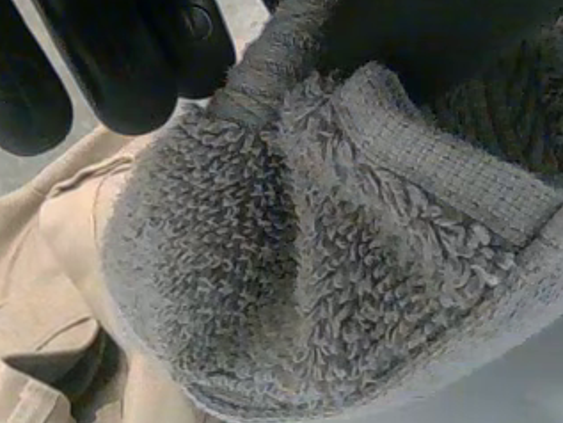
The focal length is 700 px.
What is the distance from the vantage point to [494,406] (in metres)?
0.229

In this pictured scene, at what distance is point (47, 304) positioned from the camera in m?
0.376

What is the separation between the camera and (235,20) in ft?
2.152

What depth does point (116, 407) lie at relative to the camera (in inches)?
12.43

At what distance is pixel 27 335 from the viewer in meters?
0.370

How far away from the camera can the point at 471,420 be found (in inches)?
9.03

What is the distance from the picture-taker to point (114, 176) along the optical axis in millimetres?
301

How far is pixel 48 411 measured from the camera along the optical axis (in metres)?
0.272

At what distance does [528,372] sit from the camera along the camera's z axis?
230 mm
